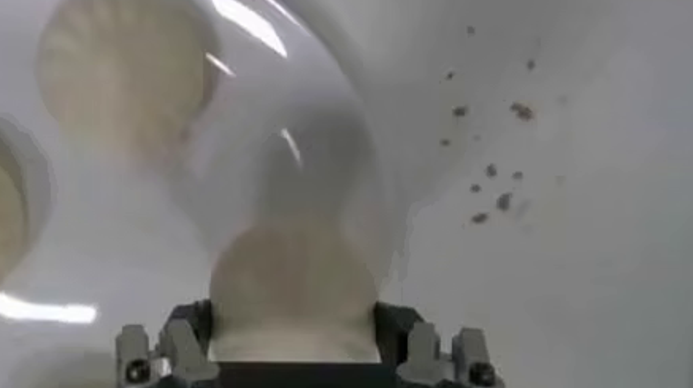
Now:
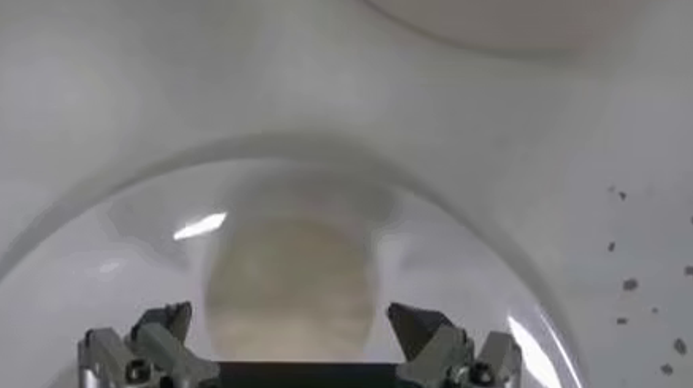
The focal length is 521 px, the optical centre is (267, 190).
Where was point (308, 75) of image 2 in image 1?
out of view
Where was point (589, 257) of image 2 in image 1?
[431, 81]
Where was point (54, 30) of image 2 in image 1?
out of view
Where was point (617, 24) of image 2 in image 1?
out of view
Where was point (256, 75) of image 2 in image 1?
out of view
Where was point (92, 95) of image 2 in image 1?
out of view
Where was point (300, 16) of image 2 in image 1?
out of view
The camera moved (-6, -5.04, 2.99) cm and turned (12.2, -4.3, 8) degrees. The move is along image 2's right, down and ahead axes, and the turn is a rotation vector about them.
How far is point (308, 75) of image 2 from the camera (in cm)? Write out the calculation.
Same point in image 1: out of view, so can't triangulate
Depth: about 29.6 cm
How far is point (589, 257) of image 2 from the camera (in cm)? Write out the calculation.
Same point in image 1: (431, 81)
Lens distortion: small
Without the rotation = (431, 81) rotated by (-12.2, 4.3, -8) degrees = (461, 168)
Shift in x = 461 - 589 = -128 px
Pixels from centre = 461 - 267 = 194 px
Depth = (focal length * move right - pixels from centre * move ahead) / shift = (521 * (-6) - 194 * 2.99) / (-128) = (-3126 - 580.06) / (-128) = -3706.06 / (-128) = 29.0 cm
